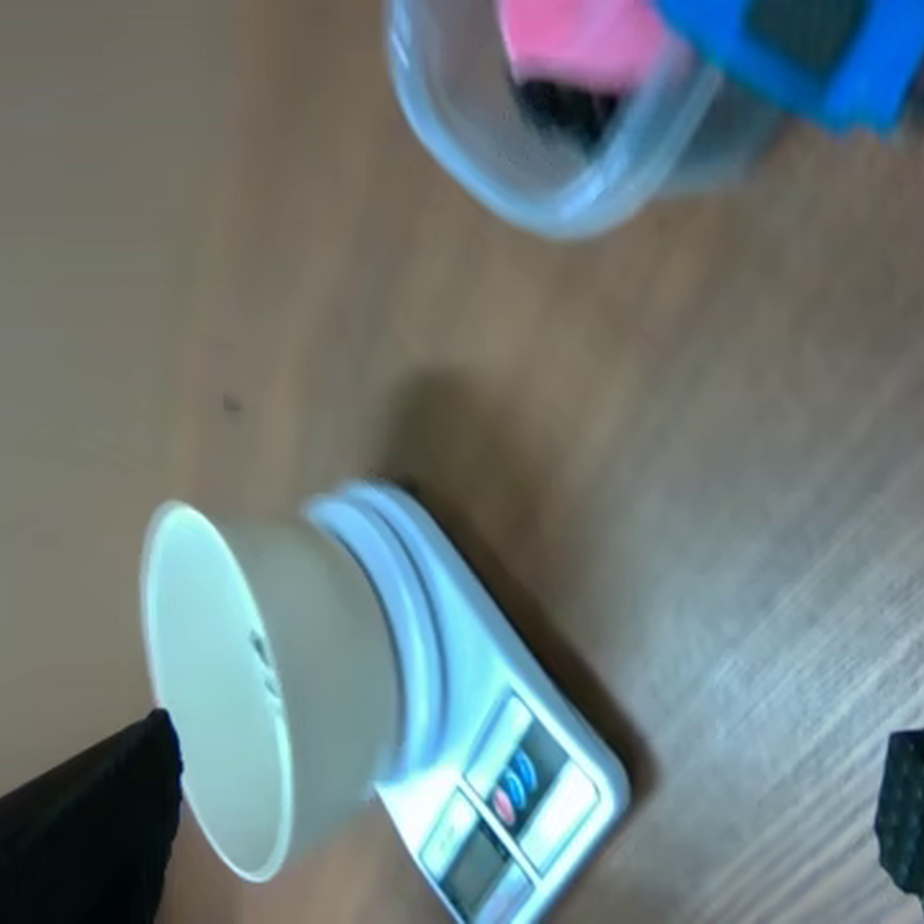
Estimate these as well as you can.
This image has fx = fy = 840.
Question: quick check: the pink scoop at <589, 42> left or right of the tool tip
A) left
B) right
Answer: B

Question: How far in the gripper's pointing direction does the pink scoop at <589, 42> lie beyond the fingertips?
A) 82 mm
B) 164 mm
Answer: B

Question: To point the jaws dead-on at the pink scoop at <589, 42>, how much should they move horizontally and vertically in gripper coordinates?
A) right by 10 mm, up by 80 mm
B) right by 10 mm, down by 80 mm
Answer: A

